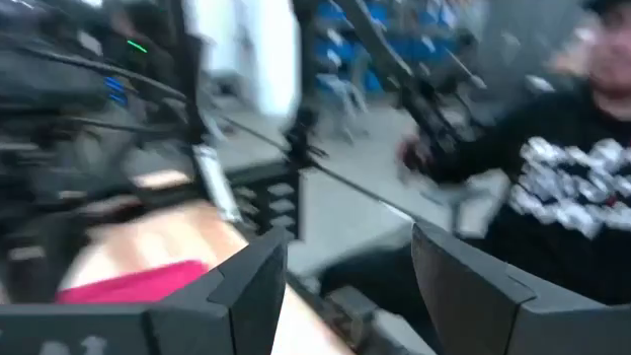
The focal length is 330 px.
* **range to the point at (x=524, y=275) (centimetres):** 6.8
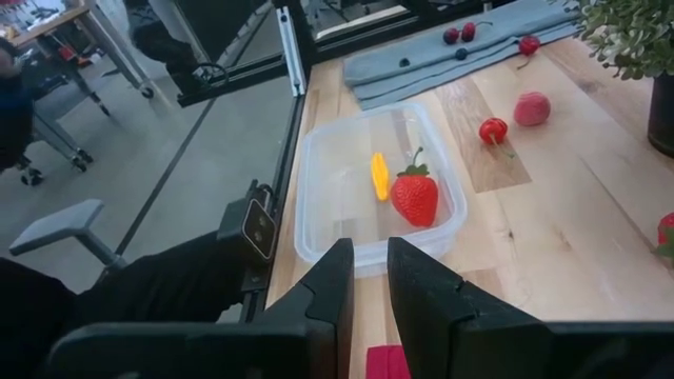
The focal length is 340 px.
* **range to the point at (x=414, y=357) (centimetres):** 8.0
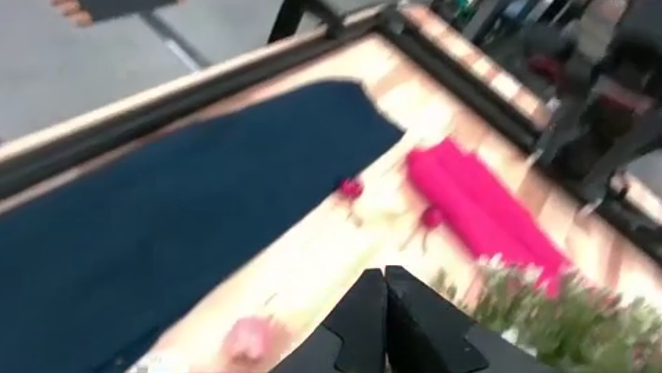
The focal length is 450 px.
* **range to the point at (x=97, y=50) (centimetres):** 168.7
